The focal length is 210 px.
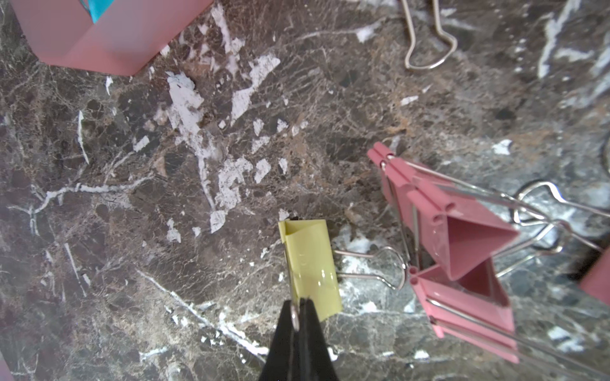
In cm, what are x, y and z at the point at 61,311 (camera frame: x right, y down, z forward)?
(-26.8, 12.9, 24.1)

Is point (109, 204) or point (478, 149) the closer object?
point (478, 149)

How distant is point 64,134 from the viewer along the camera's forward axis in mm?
190

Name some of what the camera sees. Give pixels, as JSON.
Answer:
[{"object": "held yellow clip", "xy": [311, 267]}]

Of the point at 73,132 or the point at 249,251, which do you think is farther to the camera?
the point at 73,132

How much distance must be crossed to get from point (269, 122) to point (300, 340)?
106 millimetres

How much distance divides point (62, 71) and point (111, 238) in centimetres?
13.8

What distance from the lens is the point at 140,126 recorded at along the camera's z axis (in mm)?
162

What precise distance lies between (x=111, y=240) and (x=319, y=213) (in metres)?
0.20

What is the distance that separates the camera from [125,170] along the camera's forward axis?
17.5 centimetres

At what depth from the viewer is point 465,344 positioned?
0.389 ft

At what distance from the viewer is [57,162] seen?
0.20m

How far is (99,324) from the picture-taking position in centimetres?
22.2

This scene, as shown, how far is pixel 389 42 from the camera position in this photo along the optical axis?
0.347ft

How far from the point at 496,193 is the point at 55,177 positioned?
0.34m

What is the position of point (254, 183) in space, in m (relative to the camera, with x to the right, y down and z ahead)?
(-0.029, -0.004, 0.141)

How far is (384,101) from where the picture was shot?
11.1cm

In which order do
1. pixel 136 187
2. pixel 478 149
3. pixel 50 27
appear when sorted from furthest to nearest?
pixel 136 187 > pixel 50 27 > pixel 478 149
